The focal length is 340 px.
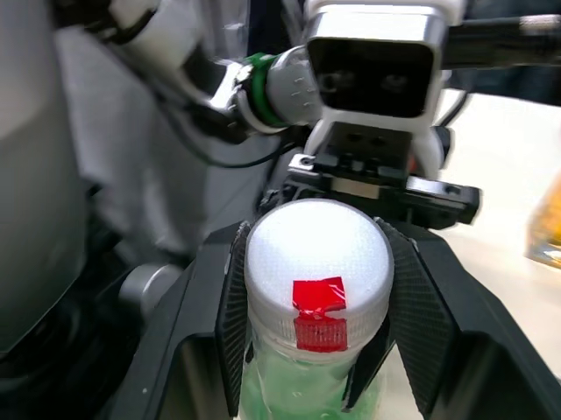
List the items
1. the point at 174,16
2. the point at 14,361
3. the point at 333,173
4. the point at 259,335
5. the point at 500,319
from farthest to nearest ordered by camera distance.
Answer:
the point at 14,361
the point at 174,16
the point at 333,173
the point at 259,335
the point at 500,319

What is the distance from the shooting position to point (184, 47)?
289mm

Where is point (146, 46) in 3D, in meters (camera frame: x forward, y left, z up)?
(0.270, 0.107, 0.128)

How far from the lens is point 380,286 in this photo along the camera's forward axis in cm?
7.7

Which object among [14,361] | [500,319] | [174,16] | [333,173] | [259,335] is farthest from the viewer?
[14,361]

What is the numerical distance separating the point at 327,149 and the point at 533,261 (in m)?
0.289

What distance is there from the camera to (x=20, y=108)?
229 mm

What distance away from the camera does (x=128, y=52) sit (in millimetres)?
272

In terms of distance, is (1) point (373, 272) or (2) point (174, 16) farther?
(2) point (174, 16)

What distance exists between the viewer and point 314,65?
12.0cm

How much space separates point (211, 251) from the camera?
82 millimetres

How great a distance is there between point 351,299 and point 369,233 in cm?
2.0

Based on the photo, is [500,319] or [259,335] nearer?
[500,319]

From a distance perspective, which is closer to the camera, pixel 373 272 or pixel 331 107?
pixel 373 272

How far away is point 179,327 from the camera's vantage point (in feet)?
0.200

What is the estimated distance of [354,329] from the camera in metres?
0.076

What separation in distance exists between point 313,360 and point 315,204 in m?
0.040

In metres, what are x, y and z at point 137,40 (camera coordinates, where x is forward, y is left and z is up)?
(0.262, 0.112, 0.129)

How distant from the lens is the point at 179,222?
96.2 centimetres

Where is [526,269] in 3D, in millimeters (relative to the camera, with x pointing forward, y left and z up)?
(312, -224, -57)

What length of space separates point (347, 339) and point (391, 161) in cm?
8.1

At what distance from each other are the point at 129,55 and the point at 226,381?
0.286 metres

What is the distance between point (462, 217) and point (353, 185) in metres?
0.042
